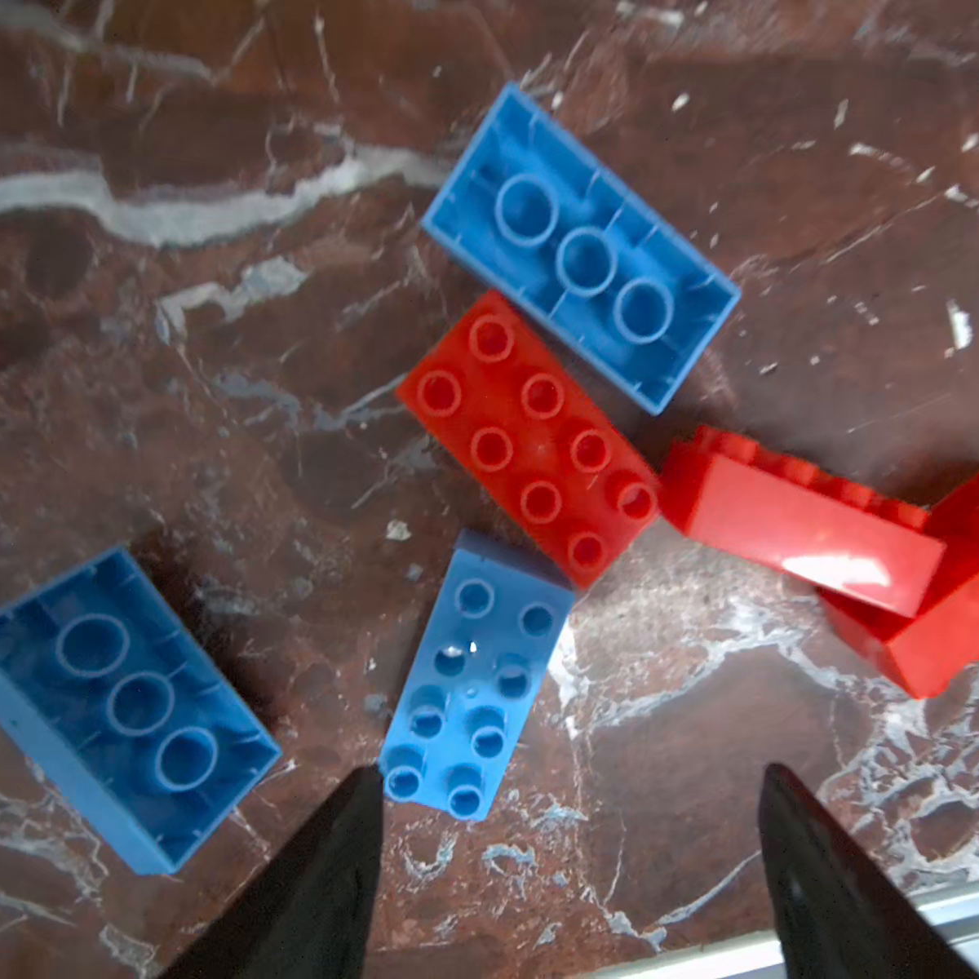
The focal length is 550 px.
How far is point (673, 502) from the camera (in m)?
0.135
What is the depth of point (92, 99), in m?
0.123
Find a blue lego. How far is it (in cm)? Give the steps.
Location: (85, 667)
Edges: (26, 597), (221, 821)
Apparent span = √((221 - 26)² + (821 - 597)²) = 297 px
Physical span ≈ 6.3 cm
Depth = focal length × physical span / apparent span = 550 × 6.3 / 297 = 11.7 cm
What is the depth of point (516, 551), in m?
0.146
